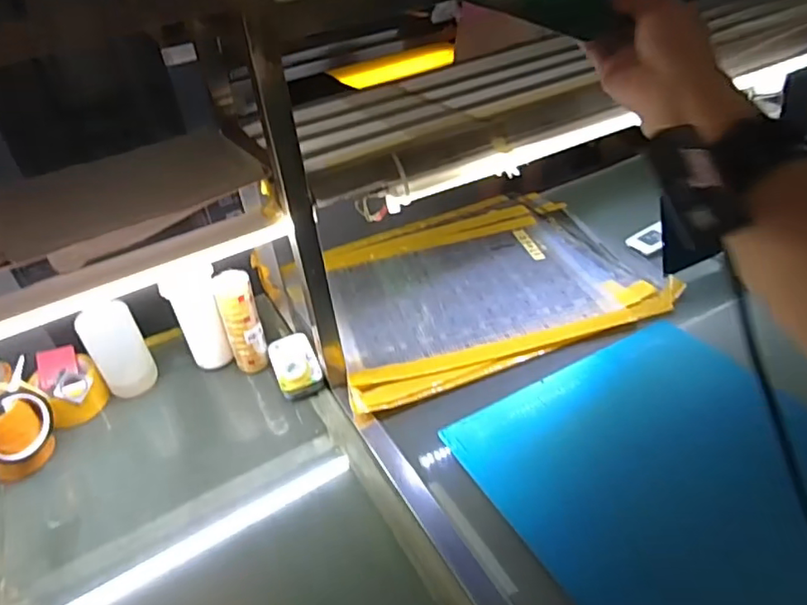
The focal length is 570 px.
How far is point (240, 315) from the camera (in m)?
0.841
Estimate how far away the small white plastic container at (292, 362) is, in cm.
88.9
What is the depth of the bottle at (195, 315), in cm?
87.1
